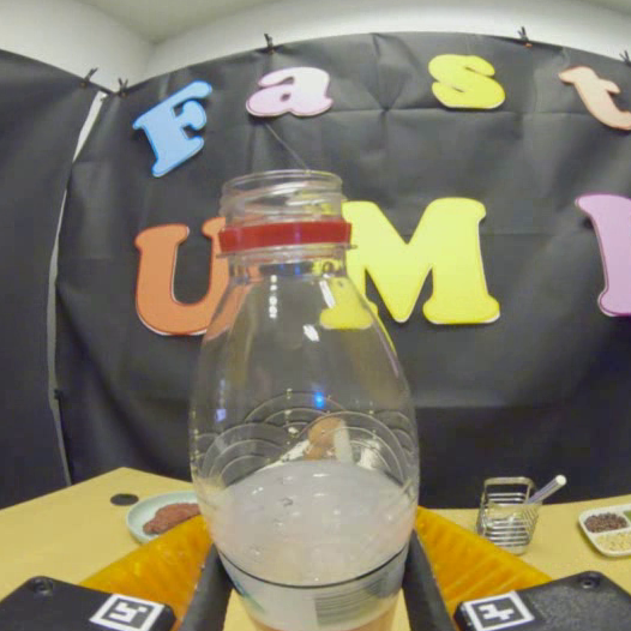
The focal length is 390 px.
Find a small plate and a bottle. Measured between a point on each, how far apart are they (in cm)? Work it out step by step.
Small plate: at (150, 505), depth ≈ 56.8 cm
Bottle: at (305, 442), depth ≈ 8.5 cm
Difference in the image plane ≈ 37.3 cm
Depth difference = 56.8 - 8.5 = 48.3 cm
Distance = √(difference in the image plane² + depth difference²) = √(37.3² + 48.3²) = 61.0 cm
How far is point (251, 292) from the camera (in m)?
0.09
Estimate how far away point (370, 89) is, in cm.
80.1
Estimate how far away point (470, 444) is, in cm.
66.1
